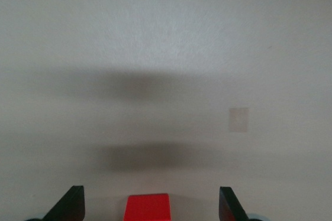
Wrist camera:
Euclidean distance, fingertips → the red cube @ 146,217 in inches? Digits only.
=> 3.6
